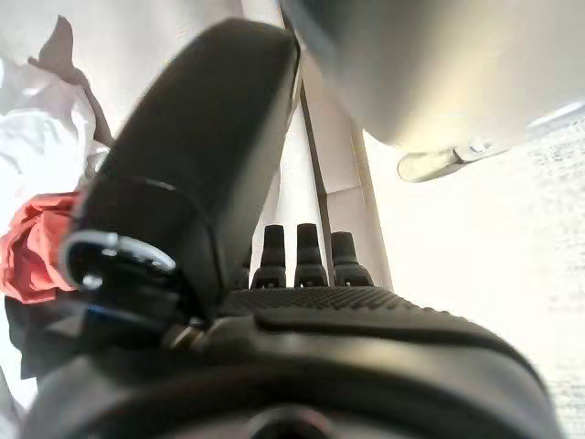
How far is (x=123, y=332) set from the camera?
5.0cm

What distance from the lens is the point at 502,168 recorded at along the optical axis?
0.501ft

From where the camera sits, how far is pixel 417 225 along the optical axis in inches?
7.07

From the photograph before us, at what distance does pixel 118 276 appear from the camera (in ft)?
0.17
